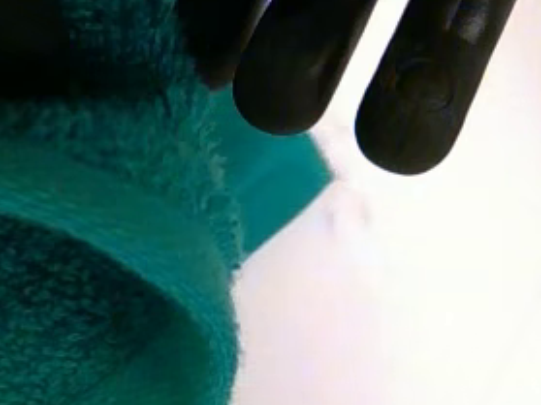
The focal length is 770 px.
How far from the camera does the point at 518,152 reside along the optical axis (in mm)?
380

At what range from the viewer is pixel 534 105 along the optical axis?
1.354 ft

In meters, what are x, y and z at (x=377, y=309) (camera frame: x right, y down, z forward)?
(0.034, 0.035, 0.260)

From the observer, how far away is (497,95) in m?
0.38

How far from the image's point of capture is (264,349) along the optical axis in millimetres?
216

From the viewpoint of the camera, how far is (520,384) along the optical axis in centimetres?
32.2

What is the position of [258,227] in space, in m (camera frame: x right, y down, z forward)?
(-0.004, 0.007, 0.223)

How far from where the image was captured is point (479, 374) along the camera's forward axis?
0.983 feet

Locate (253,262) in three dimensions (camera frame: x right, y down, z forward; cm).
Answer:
(-0.5, 1.7, 22.0)

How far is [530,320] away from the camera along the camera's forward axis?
343mm

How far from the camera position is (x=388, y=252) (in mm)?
273

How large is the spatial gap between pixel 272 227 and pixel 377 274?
53 millimetres

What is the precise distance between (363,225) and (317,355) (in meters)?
0.05

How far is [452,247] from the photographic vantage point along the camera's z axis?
30.8cm
